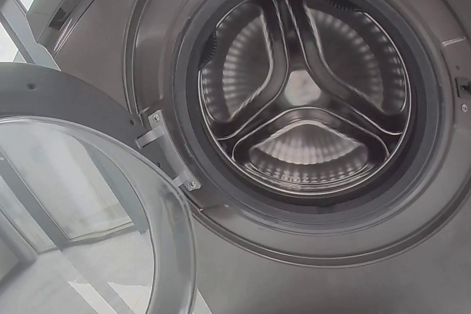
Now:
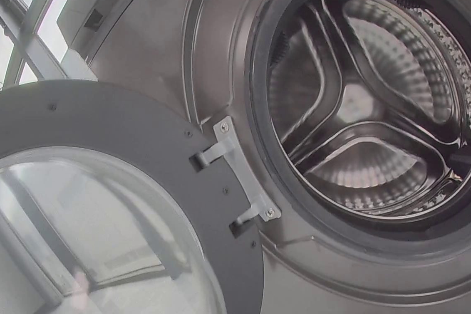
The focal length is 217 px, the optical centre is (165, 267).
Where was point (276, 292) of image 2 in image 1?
[206, 247]
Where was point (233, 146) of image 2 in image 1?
[162, 133]
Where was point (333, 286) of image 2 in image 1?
[248, 245]
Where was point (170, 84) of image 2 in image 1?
[121, 79]
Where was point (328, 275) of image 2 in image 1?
[244, 236]
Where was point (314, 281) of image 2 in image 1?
[233, 240]
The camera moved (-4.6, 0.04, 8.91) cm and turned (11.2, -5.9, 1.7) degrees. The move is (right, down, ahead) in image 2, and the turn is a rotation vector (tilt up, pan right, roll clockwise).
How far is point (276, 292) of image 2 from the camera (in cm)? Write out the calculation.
Same point in image 1: (206, 247)
Lens distortion: too large to triangulate
Depth ~ 29.4 cm
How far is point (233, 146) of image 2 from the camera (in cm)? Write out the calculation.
Same point in image 1: (162, 133)
Lens distortion: too large to triangulate
Depth ~ 18.7 cm
